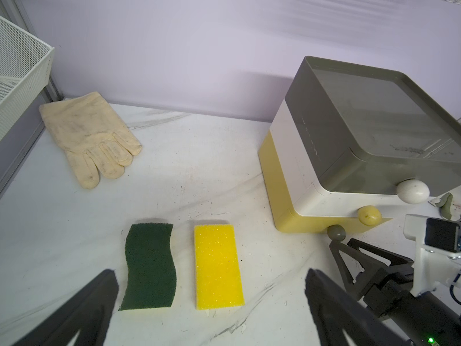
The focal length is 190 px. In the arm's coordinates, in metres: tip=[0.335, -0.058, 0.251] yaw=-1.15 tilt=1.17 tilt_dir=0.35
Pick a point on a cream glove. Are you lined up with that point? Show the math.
Cream glove: at (88, 135)
Where the gripper would land, going straight down: (185, 320)
Offset right in the picture ≈ -0.232 m
Offset up in the picture ≈ 0.296 m
Picture right, in the arm's axes = (cos(yaw), sin(yaw)) = (cos(-1.15), sin(-1.15)) = (0.408, -0.913)
Picture up, in the arm's axes = (-sin(yaw), cos(yaw)) = (0.913, 0.408)
Move = offset right × picture right + offset up × picture up = -0.232 × (0.408, -0.913) + 0.296 × (0.913, 0.408) = (0.176, 0.333) m
Target = tip + move = (0.335, -0.058) + (0.176, 0.333) = (0.511, 0.275) m
Length of the move = √(0.176² + 0.333²) = 0.377 m
Lined up (within 0.02 m)? 0.377 ≥ 0.02, so no
